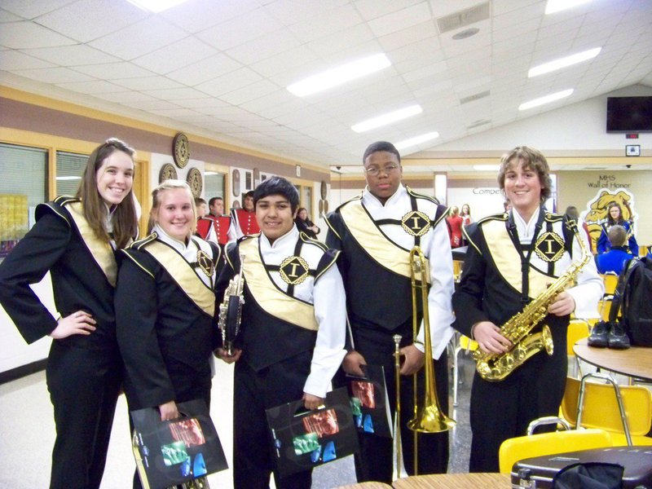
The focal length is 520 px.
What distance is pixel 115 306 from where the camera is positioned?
6.04 ft

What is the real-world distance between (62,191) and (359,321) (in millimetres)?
4185

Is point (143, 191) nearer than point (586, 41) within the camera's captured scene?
Yes

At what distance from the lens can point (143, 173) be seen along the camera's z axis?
20.3ft

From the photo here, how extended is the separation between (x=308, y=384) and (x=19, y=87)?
4051 millimetres

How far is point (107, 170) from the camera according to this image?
1941 mm

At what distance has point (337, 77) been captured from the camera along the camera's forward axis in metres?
5.91

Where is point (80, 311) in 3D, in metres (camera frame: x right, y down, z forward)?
(-0.86, 0.23, 1.82)

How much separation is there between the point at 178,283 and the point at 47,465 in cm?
190

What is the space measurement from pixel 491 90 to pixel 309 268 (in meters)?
8.21

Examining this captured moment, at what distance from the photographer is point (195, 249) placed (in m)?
2.03

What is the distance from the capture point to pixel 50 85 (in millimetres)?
4707

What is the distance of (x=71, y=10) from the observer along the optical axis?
316 centimetres

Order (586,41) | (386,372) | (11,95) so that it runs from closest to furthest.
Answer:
(386,372), (11,95), (586,41)

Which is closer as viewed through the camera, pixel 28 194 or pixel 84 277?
pixel 84 277

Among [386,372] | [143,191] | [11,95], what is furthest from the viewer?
[143,191]

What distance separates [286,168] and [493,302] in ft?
30.2

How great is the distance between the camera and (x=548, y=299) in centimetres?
189

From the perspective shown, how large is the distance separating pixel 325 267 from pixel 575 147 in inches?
483

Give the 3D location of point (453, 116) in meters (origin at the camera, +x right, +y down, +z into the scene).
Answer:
(2.46, -2.47, 10.09)

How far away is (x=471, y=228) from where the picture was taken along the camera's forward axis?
2088 millimetres

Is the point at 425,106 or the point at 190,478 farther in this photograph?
the point at 425,106

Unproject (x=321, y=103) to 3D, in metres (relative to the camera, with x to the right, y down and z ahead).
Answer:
(-0.06, -1.83, 6.79)
